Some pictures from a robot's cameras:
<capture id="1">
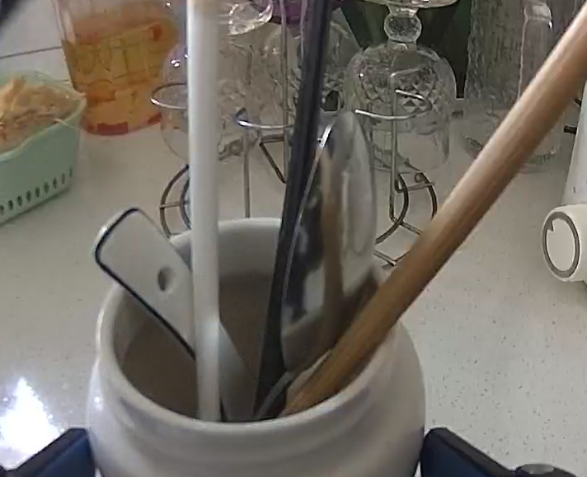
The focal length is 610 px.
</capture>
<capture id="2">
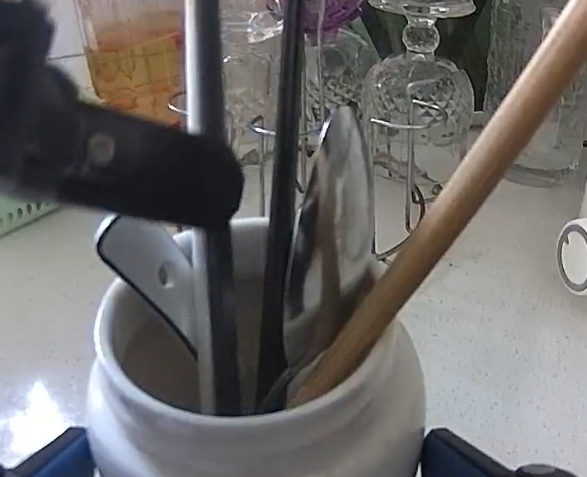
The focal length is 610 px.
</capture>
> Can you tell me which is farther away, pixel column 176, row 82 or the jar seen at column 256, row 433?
Pixel column 176, row 82 is further away.
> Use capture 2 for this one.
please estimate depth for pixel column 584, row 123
Somewhere near 381 millimetres.
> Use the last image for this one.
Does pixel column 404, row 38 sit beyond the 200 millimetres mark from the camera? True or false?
true
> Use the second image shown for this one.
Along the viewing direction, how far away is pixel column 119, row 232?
Its depth is about 124 millimetres.
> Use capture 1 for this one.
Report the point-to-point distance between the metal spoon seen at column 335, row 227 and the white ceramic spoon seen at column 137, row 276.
Best guess: 42 millimetres.
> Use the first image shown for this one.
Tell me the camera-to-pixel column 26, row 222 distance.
383 millimetres from the camera.
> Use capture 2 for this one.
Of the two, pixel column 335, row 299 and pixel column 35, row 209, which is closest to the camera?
Should be pixel column 335, row 299.
